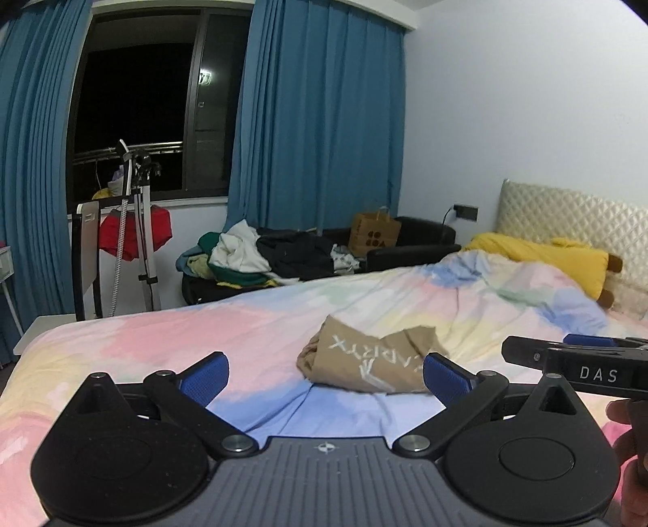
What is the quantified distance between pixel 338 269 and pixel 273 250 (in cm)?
35.7

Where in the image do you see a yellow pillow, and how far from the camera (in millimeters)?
(543,253), 1110 millimeters

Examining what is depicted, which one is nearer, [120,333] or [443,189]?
[120,333]

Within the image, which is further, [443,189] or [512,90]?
[443,189]

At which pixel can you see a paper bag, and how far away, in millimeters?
[375,235], 1926 millimeters

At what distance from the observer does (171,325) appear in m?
0.656

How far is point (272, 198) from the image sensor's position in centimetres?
179.8

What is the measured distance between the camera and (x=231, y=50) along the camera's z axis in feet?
4.901

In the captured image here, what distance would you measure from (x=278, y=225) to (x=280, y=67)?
104.2 centimetres

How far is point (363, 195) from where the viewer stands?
2.056 meters

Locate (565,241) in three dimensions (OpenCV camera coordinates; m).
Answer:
(1.119, -0.200, 1.078)

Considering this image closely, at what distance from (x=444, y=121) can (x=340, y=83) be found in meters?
0.744

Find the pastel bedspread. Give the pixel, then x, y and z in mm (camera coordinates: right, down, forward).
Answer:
(203, 328), at (-291, 105, 662)

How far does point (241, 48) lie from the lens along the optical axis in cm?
151.6

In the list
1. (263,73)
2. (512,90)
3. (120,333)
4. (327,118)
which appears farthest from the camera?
(327,118)

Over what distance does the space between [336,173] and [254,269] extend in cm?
95.4

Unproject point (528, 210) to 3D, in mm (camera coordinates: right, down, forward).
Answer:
(1058, -387, 1291)

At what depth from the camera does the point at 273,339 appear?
25.56 inches

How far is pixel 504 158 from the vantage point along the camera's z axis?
54.48 inches

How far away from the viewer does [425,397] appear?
48.4 cm
